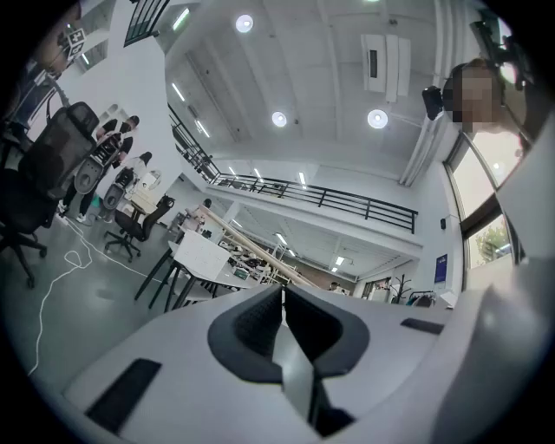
Give me the depth of pixel (368, 260).
Answer: 418 centimetres
How much farther from the viewer is pixel (379, 148) than pixel (351, 238)?
Answer: 63 centimetres
Which is the closer of the two, pixel (264, 127) or pixel (349, 218)?
Answer: pixel (349, 218)
